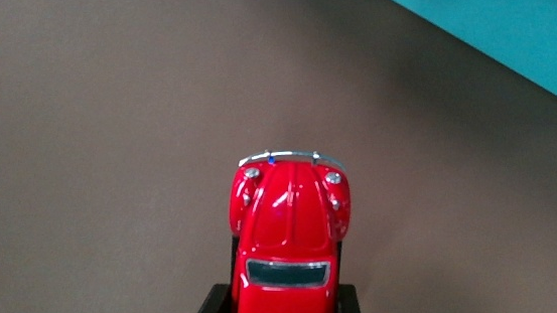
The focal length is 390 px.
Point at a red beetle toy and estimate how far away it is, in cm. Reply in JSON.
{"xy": [291, 195], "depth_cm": 12.7}
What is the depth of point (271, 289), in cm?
12.5
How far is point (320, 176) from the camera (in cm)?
13.3
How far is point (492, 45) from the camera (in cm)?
18.1
